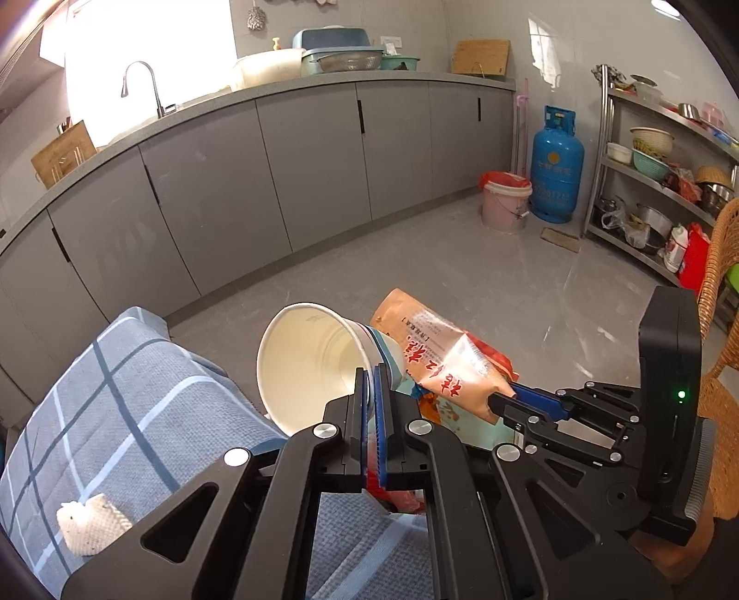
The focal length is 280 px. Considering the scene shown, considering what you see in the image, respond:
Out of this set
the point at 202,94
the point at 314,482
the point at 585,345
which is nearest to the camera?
the point at 314,482

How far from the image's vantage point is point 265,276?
3.787 ft

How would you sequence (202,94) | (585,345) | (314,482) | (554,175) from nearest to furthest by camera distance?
(314,482), (585,345), (202,94), (554,175)

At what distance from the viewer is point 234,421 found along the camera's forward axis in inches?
7.42

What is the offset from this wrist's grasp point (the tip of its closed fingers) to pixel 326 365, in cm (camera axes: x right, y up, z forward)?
(-2.3, -0.2, 3.4)

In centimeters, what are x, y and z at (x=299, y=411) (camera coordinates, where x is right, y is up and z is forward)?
(-3.7, -6.1, 15.1)

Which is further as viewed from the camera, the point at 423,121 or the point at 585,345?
the point at 423,121

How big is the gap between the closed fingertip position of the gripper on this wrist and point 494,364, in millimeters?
134

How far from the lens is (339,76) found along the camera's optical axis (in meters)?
0.82

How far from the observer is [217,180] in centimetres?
82.2

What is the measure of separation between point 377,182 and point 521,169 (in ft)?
3.52

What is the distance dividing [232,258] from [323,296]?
390mm

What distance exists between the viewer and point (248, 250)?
1.04m

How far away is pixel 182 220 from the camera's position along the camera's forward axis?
81.6 cm

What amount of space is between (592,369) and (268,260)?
126.1cm

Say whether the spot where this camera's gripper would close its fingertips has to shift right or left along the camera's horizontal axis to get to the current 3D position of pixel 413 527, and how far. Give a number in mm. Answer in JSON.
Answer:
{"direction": "right", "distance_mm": 28}

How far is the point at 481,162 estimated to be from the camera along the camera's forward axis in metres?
1.50

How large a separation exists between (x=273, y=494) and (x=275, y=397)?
4.05 inches

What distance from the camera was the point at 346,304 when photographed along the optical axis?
3.334ft

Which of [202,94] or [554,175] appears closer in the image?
[202,94]

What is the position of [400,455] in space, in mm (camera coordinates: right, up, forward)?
(10, -42, 71)

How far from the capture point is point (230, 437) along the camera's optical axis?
0.17 m

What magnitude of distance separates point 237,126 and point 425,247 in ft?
3.01

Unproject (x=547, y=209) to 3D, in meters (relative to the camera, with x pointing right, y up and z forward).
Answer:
(1.014, 0.525, 1.298)

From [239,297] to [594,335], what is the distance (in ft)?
4.52

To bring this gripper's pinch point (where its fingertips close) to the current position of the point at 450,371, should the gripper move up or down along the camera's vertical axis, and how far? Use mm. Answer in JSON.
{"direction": "down", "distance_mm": 21}

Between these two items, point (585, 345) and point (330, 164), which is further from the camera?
point (330, 164)
